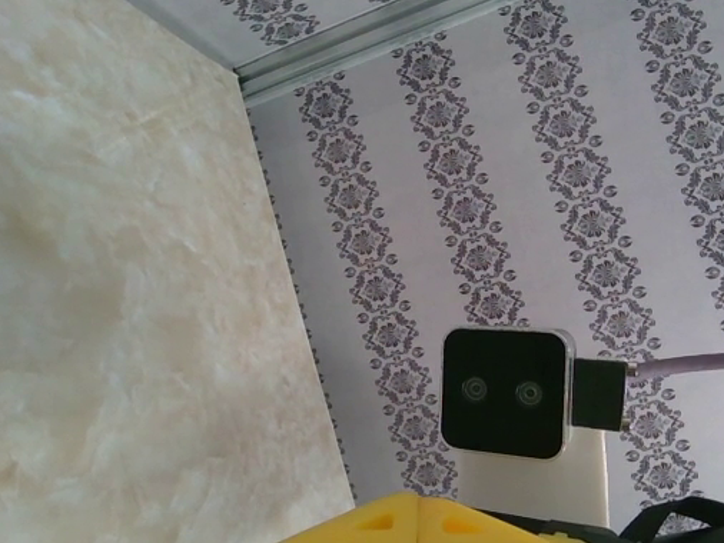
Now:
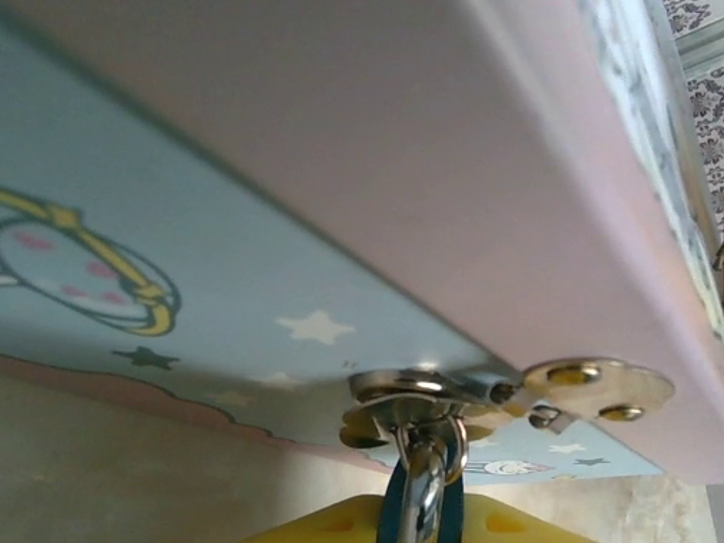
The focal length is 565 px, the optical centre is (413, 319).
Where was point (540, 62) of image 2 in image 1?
out of view
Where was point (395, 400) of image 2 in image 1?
out of view
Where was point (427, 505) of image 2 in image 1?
moved
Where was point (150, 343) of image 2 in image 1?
out of view
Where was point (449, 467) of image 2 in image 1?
moved
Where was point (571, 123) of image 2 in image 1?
out of view
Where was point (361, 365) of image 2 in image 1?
out of view
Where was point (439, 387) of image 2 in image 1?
out of view
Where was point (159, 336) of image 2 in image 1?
out of view
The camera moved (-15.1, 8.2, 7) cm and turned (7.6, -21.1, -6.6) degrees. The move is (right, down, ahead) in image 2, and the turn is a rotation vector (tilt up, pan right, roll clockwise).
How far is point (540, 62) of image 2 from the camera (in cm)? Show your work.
Same point in image 1: out of view, so can't triangulate
Depth: about 3.6 cm
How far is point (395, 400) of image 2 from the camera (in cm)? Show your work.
Same point in image 1: out of view, so can't triangulate
Depth: about 7.5 cm
